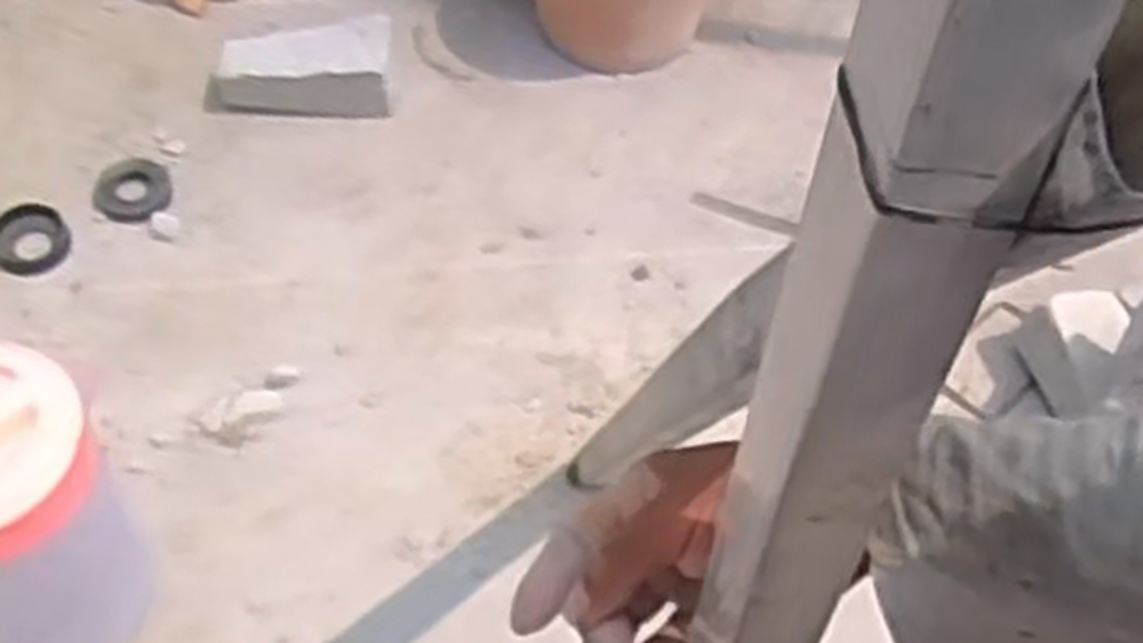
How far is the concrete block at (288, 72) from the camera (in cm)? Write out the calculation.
Endpoints: (213, 71), (389, 70)
Physical span: about 21.8 cm
Span in pixels = sqrt((389 - 213)^2 + (71 - 70)^2) = 176 px
Focal length: about 1360 px
Distance from the camera = focal length * physical span / span in pixels = 1360 * 21.8 / 176 = 168.5 cm
